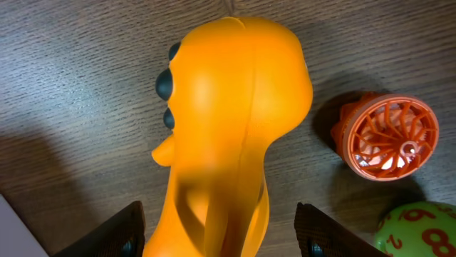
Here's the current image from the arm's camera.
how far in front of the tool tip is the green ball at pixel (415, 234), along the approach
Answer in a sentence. Ignoring sideways offset, the green ball at pixel (415, 234) is ahead of the fingertips along the tool axis by 2.0 cm.
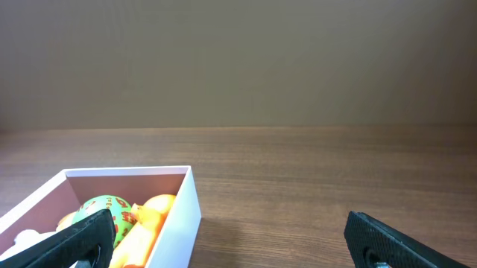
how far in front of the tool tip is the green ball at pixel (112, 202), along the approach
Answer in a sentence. Ignoring sideways offset, the green ball at pixel (112, 202) is ahead of the fingertips along the tool axis by 14.3 cm.
